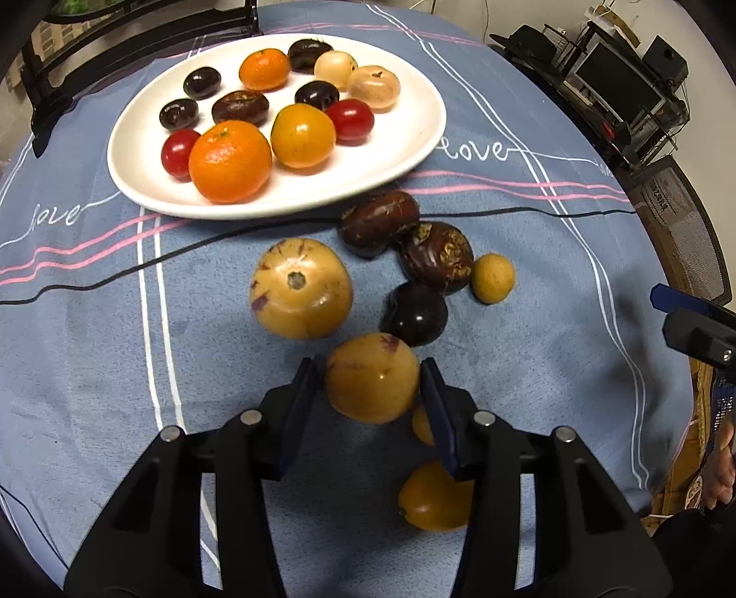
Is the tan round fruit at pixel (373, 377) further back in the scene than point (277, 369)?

nope

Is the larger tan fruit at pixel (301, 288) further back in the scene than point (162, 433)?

yep

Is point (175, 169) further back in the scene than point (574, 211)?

nope

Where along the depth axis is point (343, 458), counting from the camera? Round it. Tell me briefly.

Along the camera's viewing axis, point (343, 458) is 11 centimetres out.

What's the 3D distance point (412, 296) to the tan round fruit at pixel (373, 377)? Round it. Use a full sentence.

Measured in 3D, the distance from point (412, 296) to the tan round fruit at pixel (373, 377) is 4 centimetres.

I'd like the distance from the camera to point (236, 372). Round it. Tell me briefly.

The depth of point (236, 372) is 12 centimetres.

